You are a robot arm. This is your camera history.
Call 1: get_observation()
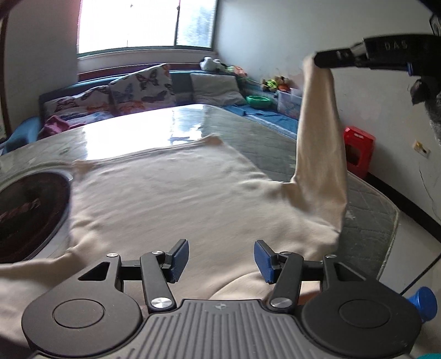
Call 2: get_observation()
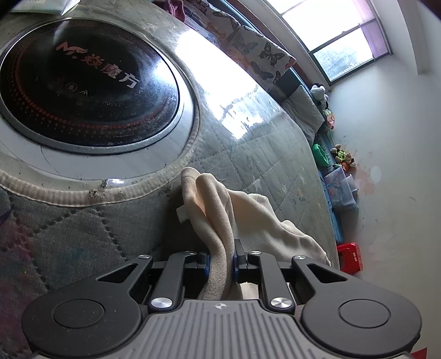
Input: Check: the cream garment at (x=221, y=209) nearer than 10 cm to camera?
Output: no
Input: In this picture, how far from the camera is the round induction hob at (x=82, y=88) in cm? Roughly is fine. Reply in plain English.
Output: Somewhere near 14 cm.
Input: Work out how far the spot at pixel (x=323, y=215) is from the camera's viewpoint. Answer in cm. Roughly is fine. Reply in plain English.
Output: 49 cm or so.
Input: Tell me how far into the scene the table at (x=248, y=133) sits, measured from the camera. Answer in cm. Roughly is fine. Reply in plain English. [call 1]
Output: 50 cm from the camera.
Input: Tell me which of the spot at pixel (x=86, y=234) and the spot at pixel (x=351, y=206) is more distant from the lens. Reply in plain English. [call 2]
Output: I'd go with the spot at pixel (x=351, y=206).
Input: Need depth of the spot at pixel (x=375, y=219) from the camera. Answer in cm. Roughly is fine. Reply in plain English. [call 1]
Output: Roughly 27 cm.
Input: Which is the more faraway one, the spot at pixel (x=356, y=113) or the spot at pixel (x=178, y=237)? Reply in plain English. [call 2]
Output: The spot at pixel (x=356, y=113), I'd say.
